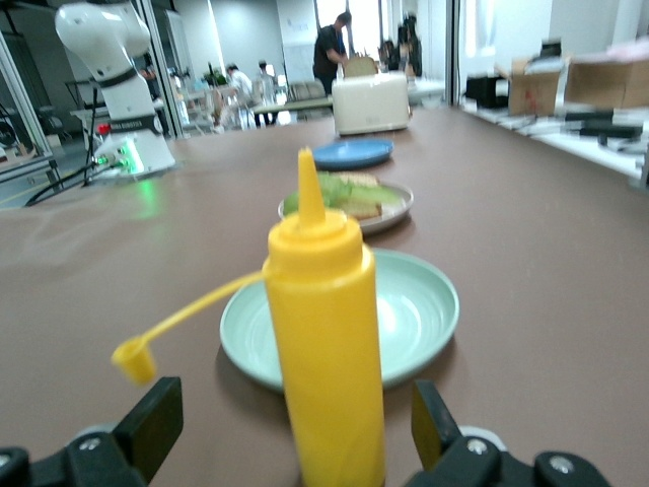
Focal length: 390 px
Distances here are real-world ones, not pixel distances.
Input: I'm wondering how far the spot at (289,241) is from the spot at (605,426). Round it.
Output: Approx. 22 centimetres.
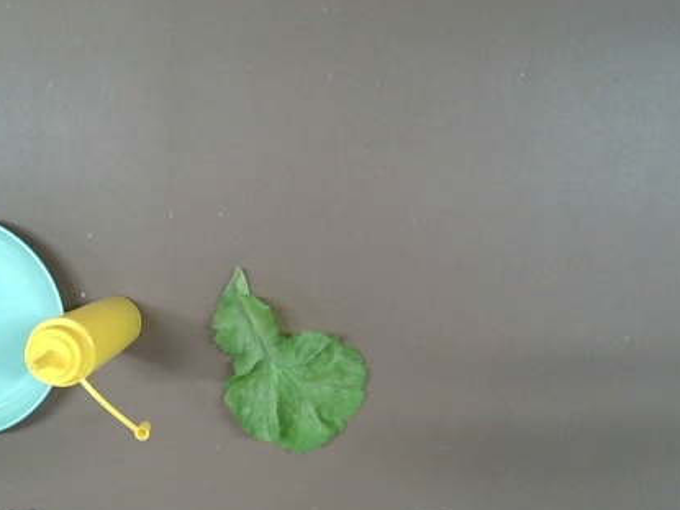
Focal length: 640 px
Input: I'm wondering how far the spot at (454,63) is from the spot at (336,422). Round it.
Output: Approx. 32 centimetres.
